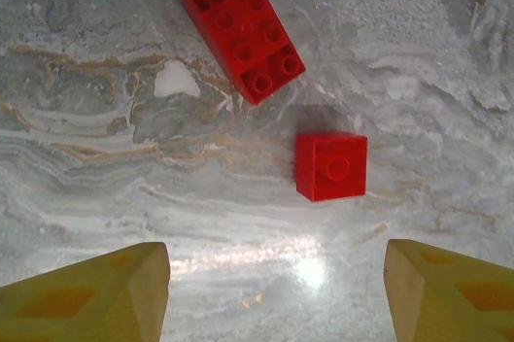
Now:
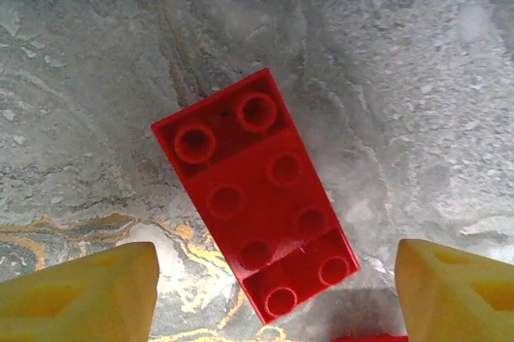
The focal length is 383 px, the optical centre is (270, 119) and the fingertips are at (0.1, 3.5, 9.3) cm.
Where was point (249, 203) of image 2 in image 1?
[238, 22]
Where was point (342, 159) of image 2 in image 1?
[288, 18]
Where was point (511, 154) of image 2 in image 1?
[393, 14]
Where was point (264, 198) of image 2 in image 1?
[246, 21]
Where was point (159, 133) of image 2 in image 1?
out of view
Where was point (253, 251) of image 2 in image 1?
[243, 51]
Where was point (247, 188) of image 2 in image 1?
[236, 14]
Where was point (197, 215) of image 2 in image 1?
[205, 52]
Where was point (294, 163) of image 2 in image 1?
[261, 0]
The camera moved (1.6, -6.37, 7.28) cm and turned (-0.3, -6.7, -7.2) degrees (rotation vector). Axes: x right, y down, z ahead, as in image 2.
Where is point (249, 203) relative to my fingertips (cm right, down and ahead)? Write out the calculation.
Same point in image 1: (238, 22)
Lens distortion: small
With the camera's turn undone = (238, 22) rotated by (0.3, 6.7, 7.2) degrees = (295, 20)
Disparity in y = 20 - 203 = -183 px
Pixels from centre = 20 - 119 = -99 px
Depth = (focal length * move down - pixels from centre * move ahead) / disparity = (383 * (-6.37) - (-99) * 7.28) / (-183) = (-2439.71 - (-720.72)) / (-183) = -1718.99 / (-183) = 9.4 cm
Right of the camera = (x - centre x) * depth / focal length = (249 - 270) * 9.4 / 383 = -0.5 cm
Down from the camera = (y - centre y) * depth / focal length = (203 - 119) * 9.4 / 383 = 2.1 cm
Offset = (right, down, depth) - fingertips = (-0.5, 2.1, 9.4) - (0.1, 3.5, 9.3) = (-0.6, -1.4, 0.1) cm
Between the fingers? maybe
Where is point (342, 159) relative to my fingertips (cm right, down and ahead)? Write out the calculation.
Same point in image 1: (288, 18)
Lens distortion: small
With the camera's turn undone = (288, 18) rotated by (0.3, 6.7, 7.2) degrees = (346, 20)
Disparity in y = 20 - 159 = -139 px
Pixels from centre = 20 - 119 = -99 px
Depth = (focal length * move down - pixels from centre * move ahead) / disparity = (383 * (-6.37) - (-99) * 7.28) / (-139) = (-2439.71 - (-720.72)) / (-139) = -1718.99 / (-139) = 12.4 cm
Right of the camera = (x - centre x) * depth / focal length = (342 - 270) * 12.4 / 383 = 2.3 cm
Down from the camera = (y - centre y) * depth / focal length = (159 - 119) * 12.4 / 383 = 1.3 cm
Offset = (right, down, depth) - fingertips = (2.3, 1.3, 12.4) - (0.1, 3.5, 9.3) = (2.2, -2.2, 3.1) cm
Between the fingers? no
